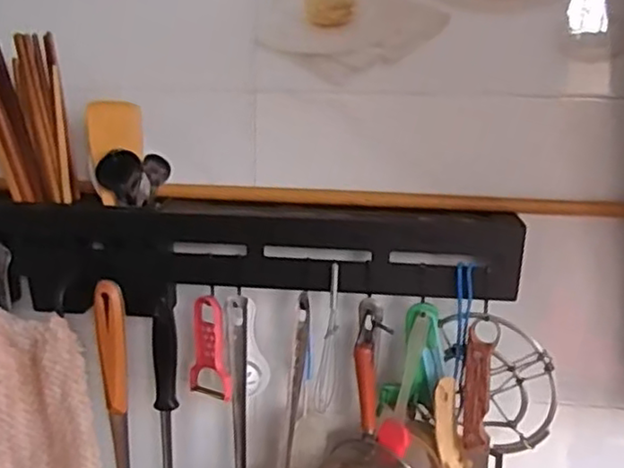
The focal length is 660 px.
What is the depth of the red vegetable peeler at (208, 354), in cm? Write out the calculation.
Edges: (210, 294), (210, 396)
Physical size: about 9.9 cm
Apparent size = 396 - 294 = 102 px
Distance from the camera = focal length * physical size / apparent size = 660 * 9.9 / 102 = 64.1 cm
